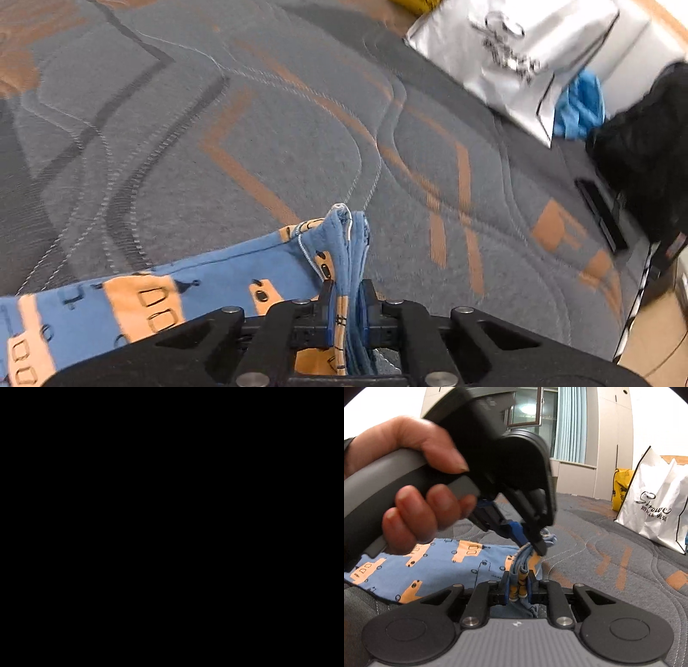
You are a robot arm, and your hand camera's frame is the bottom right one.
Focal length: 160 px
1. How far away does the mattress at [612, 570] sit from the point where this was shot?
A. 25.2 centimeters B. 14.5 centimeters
A
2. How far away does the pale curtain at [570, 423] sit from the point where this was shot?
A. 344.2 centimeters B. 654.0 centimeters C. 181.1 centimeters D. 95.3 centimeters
C
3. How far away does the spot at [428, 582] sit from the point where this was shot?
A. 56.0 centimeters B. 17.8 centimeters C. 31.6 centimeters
B
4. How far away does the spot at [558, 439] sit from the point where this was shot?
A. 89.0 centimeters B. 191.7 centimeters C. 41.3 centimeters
B
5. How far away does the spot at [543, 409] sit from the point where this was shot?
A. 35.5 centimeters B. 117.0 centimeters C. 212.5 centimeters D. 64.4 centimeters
C
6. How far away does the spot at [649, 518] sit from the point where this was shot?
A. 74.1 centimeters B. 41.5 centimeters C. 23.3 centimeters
B
